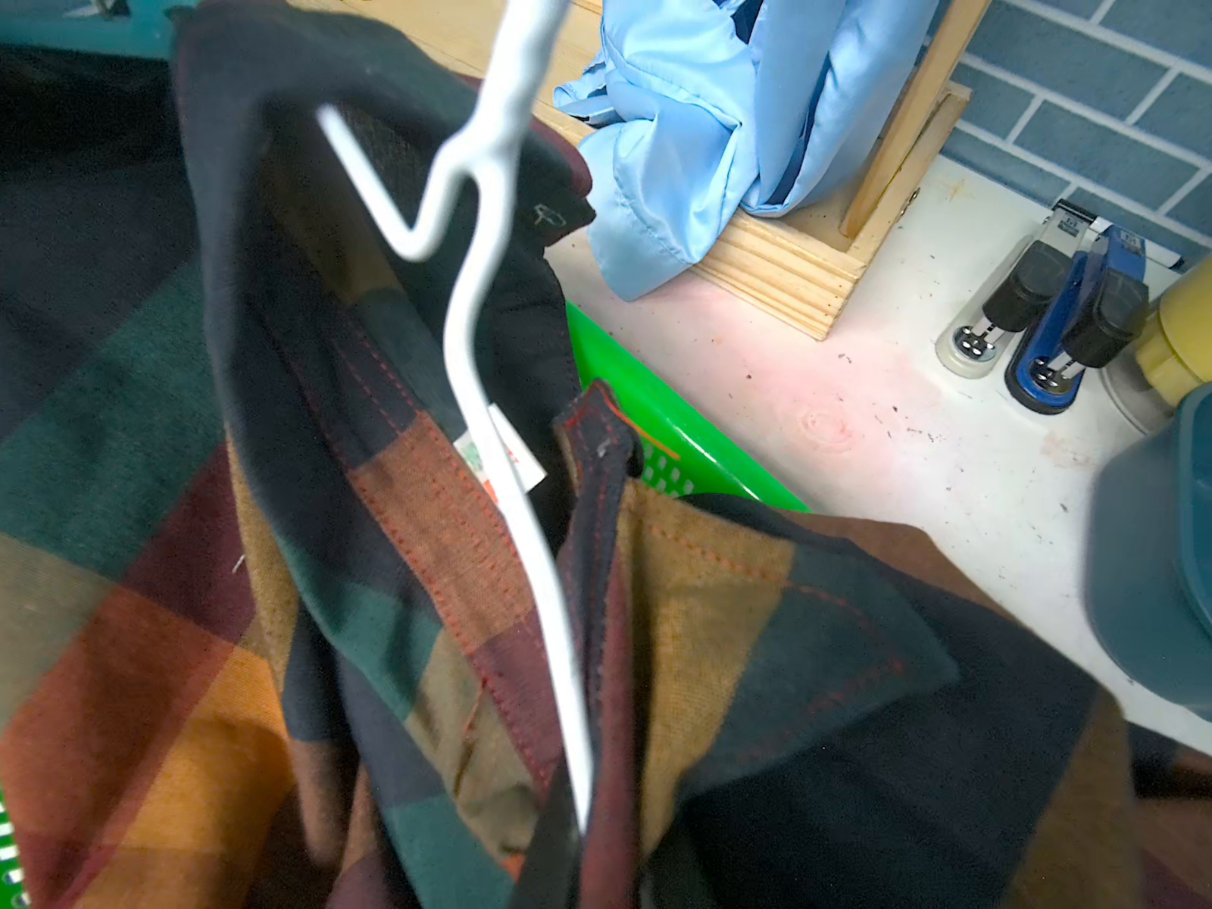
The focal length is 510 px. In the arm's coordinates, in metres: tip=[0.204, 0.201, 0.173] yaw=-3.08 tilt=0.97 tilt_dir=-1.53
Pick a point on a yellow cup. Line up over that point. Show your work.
Yellow cup: at (1191, 335)
Going straight down, the gripper lands at: (587, 770)
Gap right in the picture ≈ 0.341 m
Gap up in the picture ≈ 0.207 m
Picture right, in the arm's axes = (cos(yaw), sin(yaw)) = (cos(-3.08), sin(-3.08)) = (-0.998, -0.062)
Picture up, in the arm's axes = (-sin(yaw), cos(yaw)) = (0.062, -0.998)
Move = gap right · picture right + gap up · picture up = 0.341 · (-0.998, -0.062) + 0.207 · (0.062, -0.998) = (-0.327, -0.228) m
Target = tip + move = (0.204, 0.201) + (-0.327, -0.228) = (-0.123, -0.027) m
Length of the move = √((-0.327)² + (-0.228)²) = 0.399 m
Already lined up (within 0.02 m)? 0.399 ≥ 0.02, so no
